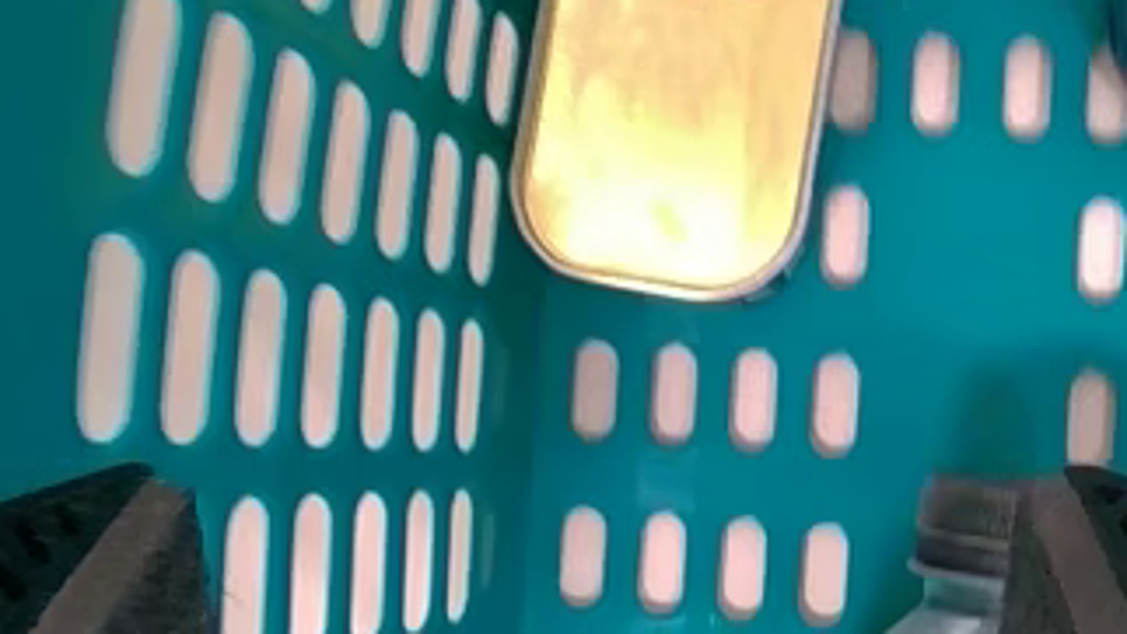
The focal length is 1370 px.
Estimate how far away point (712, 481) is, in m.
0.307
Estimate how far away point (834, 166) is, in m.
0.307
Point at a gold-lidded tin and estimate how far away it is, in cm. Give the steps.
Position in the image: (673, 113)
Endpoints: (542, 4), (829, 49)
Size in the image = √((829 − 542)² + (49 − 4)²) = 291 px
Physical size ≈ 5.6 cm
Depth = focal length × physical size / size in the image = 1370 × 5.6 / 291 = 26.4 cm
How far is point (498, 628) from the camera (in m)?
0.296
